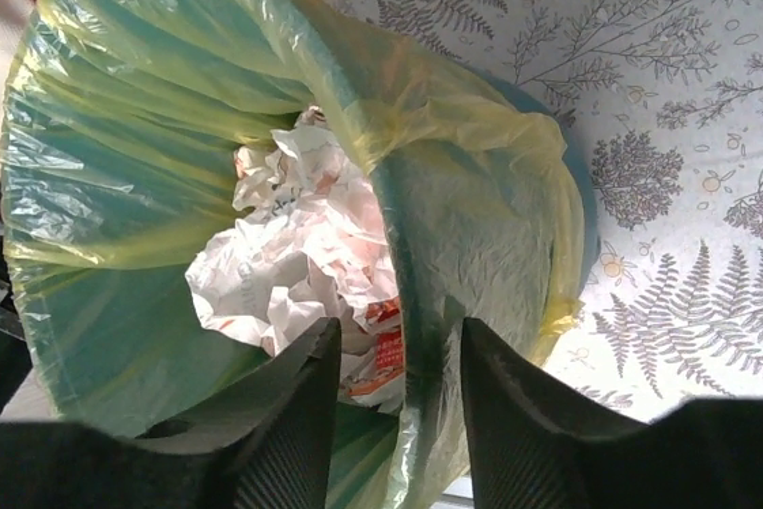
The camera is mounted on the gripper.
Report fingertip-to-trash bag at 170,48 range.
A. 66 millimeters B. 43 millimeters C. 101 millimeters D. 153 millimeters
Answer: D
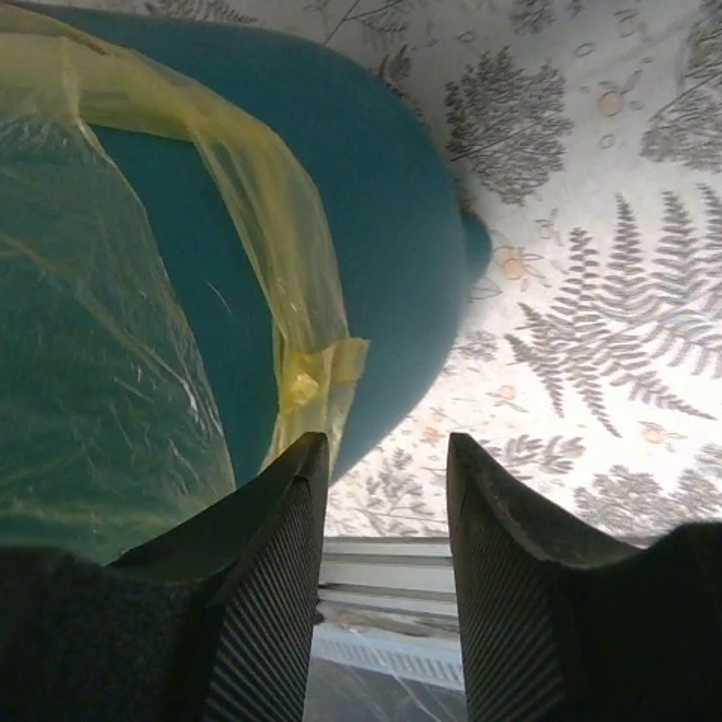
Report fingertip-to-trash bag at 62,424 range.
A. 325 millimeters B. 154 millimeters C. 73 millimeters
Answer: C
